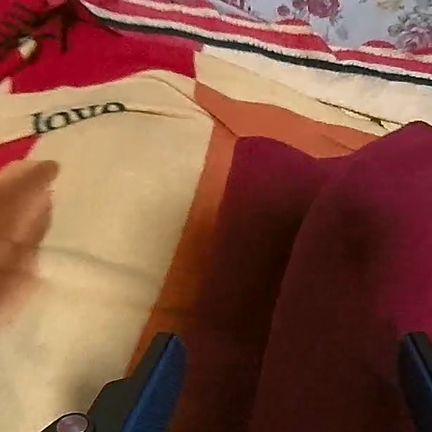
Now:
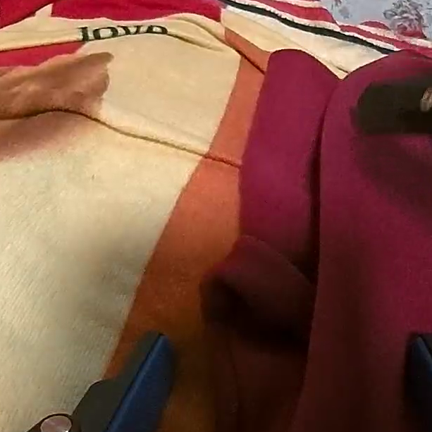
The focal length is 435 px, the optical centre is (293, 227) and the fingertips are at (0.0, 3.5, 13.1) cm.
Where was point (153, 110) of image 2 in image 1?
[102, 242]
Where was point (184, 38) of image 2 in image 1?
[147, 111]
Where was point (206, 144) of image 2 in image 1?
[161, 283]
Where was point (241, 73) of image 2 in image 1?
[213, 151]
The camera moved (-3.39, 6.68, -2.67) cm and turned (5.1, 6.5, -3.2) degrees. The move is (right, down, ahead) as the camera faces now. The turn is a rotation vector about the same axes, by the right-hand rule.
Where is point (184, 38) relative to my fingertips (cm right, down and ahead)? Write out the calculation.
Same point in image 1: (147, 111)
Lens distortion: too large to triangulate
Estimated depth ≈ 24.3 cm
Right of the camera ≈ -6.6 cm
Down from the camera ≈ -11.6 cm
Offset = (right, down, depth) - fingertips = (-6.6, -11.6, 24.3) - (0.0, 3.5, 13.1) = (-6.6, -15.1, 11.2) cm
Would closing now pinch that exact spot? no
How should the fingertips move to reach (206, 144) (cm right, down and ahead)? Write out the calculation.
Same point in image 1: (161, 283)
Lens distortion: small
Corrected for the turn = (161, 283) rotated by (-5.1, -6.5, 3.2) degrees = (98, 317)
Shift in y = 317 - 144 = 173 px
Pixels from centre = 317 - 227 = 90 px
Depth = (focal length * move down - pixels from centre * move ahead) / shift = (435 * 6.68 - 90 * (-2.67)) / 173 = (2905.8 - (-240.3)) / 173 = 3146.1 / 173 = 18.2 cm
Right of the camera = (x - centre x) * depth / focal length = (206 - 293) * 18.2 / 435 = -3.6 cm
Down from the camera = (y - centre y) * depth / focal length = (144 - 227) * 18.2 / 435 = -3.5 cm
Offset = (right, down, depth) - fingertips = (-3.6, -3.5, 18.2) - (0.0, 3.5, 13.1) = (-3.6, -7.0, 5.1) cm
Would closing now pinch that exact spot? no
